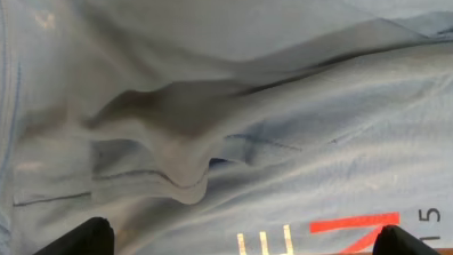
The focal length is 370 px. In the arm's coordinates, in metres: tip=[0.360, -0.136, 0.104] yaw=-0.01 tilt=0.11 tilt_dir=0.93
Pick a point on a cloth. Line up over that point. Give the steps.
Cloth: pixel (269, 85)
Spot straight below the gripper: (232, 105)
Error right in the picture: about 0.019 m
Error up in the picture: about 0.008 m
Picture right, in the arm's axes = (cos(yaw), sin(yaw)) = (cos(-0.01), sin(-0.01)) = (1.000, -0.010)
Picture up, in the arm's axes = (-sin(yaw), cos(yaw)) = (0.010, 1.000)
Move = error right * picture right + error up * picture up = 0.019 * (1.000, -0.010) + 0.008 * (0.010, 1.000) = (0.019, 0.008) m
Goal = tip + move = (0.360, -0.136) + (0.019, 0.008) = (0.379, -0.128) m
Distance to move = sqrt(0.019^2 + 0.008^2) = 0.021 m
Lined up already (within 0.02 m)? 0.021 >= 0.02, so no
